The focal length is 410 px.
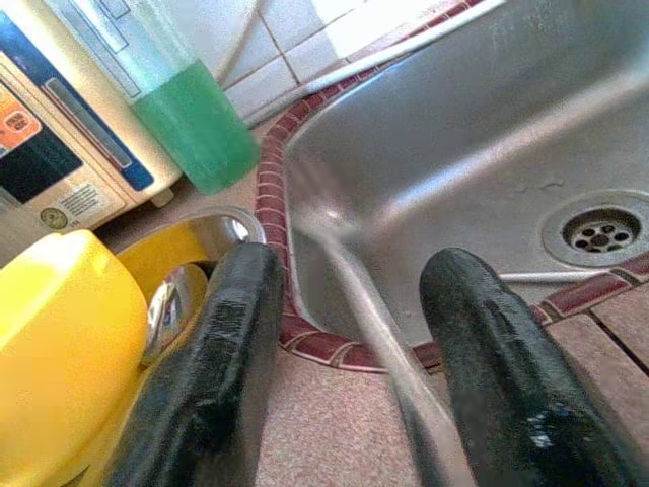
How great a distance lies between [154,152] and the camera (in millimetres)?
299

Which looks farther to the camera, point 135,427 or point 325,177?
point 325,177

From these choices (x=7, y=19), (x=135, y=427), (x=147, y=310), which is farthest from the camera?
(x=7, y=19)

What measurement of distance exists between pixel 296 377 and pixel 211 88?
235 mm

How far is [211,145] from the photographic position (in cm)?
29.4

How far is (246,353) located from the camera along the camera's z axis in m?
0.064

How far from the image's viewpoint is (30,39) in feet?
0.832

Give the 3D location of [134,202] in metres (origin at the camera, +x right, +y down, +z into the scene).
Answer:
(-0.151, -0.031, 0.314)

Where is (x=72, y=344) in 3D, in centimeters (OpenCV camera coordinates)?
(-8.0, 3.2, 12.6)

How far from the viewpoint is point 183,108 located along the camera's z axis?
10.97 inches

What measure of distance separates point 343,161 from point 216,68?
0.178 m

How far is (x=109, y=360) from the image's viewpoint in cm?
13.6

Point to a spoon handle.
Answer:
(380, 336)

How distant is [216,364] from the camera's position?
0.201 feet

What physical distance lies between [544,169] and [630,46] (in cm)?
13.5

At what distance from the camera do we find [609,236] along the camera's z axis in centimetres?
31.0

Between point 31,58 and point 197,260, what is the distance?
18.6cm

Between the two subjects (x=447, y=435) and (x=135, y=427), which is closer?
(x=135, y=427)
